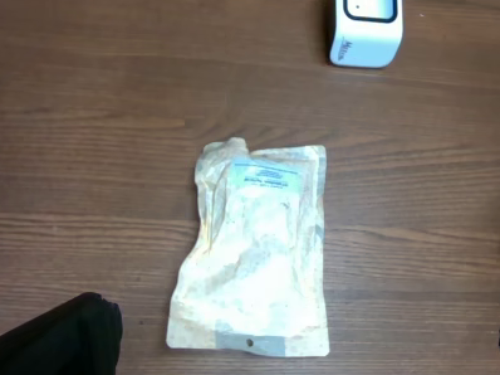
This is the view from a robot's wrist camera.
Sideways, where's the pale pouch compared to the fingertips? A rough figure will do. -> Left by 2 in
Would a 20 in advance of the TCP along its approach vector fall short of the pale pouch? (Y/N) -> N
